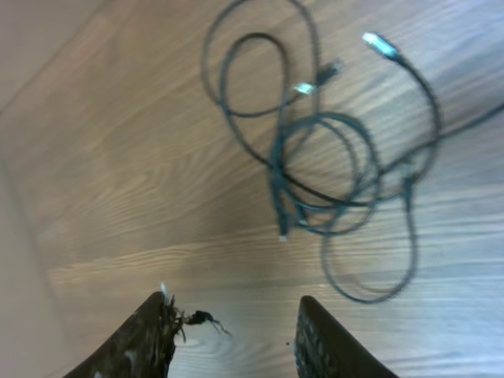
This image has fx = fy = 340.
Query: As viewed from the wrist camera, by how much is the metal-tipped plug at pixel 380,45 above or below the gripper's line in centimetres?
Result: 6.0 cm up
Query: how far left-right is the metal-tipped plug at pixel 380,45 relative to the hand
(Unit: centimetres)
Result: 12.7 cm right
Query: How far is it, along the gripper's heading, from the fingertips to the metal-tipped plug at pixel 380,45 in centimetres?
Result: 26.8 cm
